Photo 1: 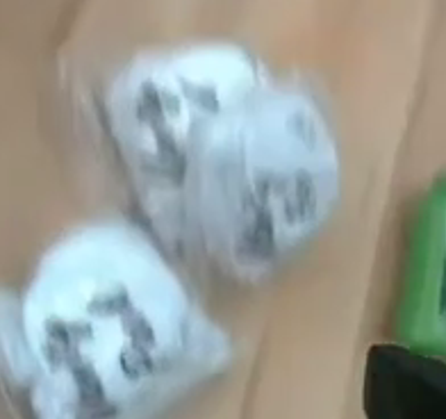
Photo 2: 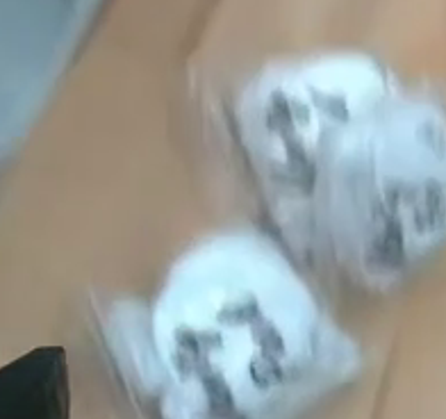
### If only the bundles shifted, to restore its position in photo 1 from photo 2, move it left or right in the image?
left

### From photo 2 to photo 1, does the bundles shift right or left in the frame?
left

